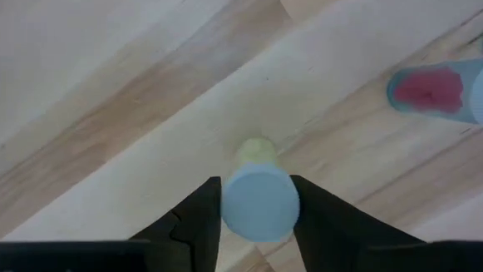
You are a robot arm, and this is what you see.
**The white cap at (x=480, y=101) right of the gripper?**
Yes.

